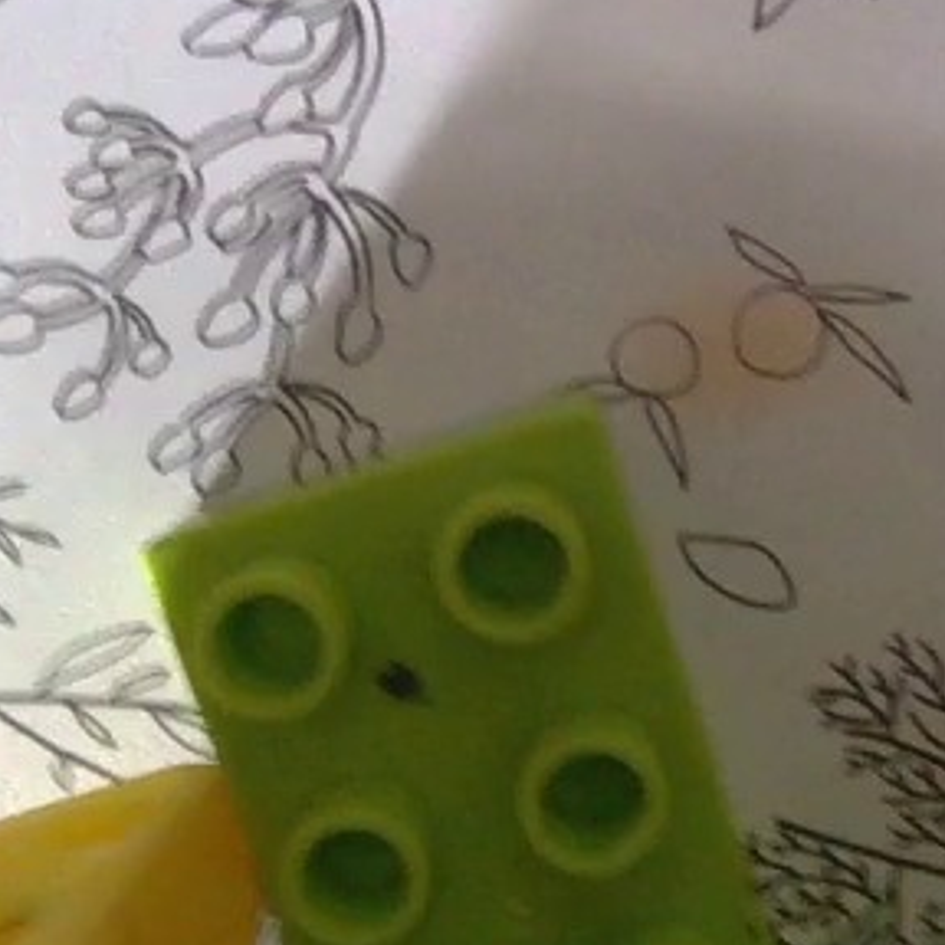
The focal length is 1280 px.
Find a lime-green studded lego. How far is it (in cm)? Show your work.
Position in the image: (424, 641)
Opposite edges: (273, 904), (709, 761)
Apparent span = √((709 - 273)² + (904 - 761)²) = 459 px
Physical span ≈ 2.9 cm
Depth = focal length · physical span / apparent span = 1280 · 2.9 / 459 = 8.1 cm
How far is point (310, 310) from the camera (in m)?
0.09
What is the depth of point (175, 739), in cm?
9.4
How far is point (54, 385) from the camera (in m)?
0.09
